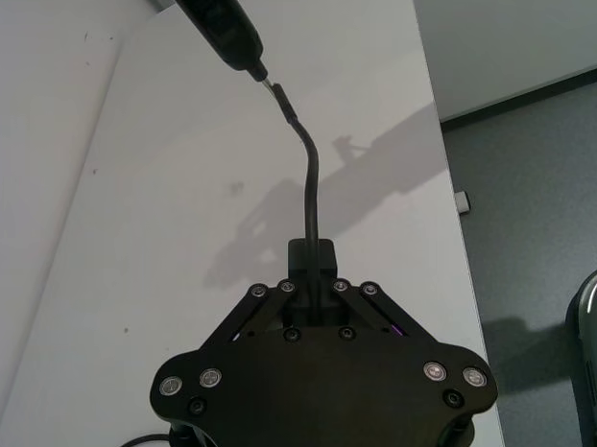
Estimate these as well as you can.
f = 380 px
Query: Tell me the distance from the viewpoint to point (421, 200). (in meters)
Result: The camera is 0.288 m from point (421, 200).
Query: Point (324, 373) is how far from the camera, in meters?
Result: It's roughly 0.107 m from the lens.
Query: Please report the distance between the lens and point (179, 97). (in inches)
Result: Looks like 21.5 in.
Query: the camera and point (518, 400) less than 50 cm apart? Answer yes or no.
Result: no
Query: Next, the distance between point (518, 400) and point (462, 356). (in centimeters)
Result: It comes to 77.8 cm.
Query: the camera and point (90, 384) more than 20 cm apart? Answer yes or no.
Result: yes
